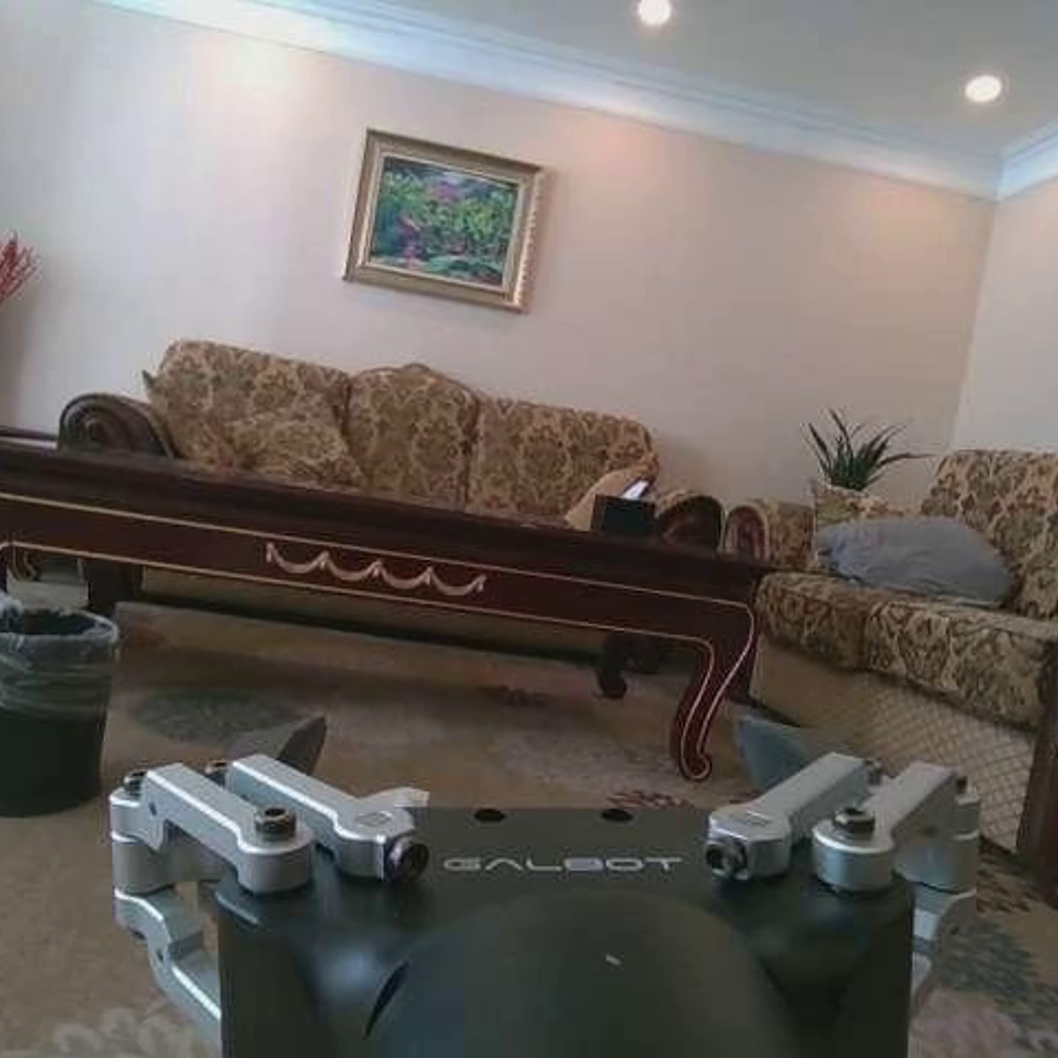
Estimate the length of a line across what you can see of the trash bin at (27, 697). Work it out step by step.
Real size ≈ 33.2 cm
Edges: (12, 814), (40, 608)
Size in the image = √((40 - 12)² + (814 - 608)²) = 208 px
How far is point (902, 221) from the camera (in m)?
4.05
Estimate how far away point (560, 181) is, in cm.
383.5
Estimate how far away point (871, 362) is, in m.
4.07
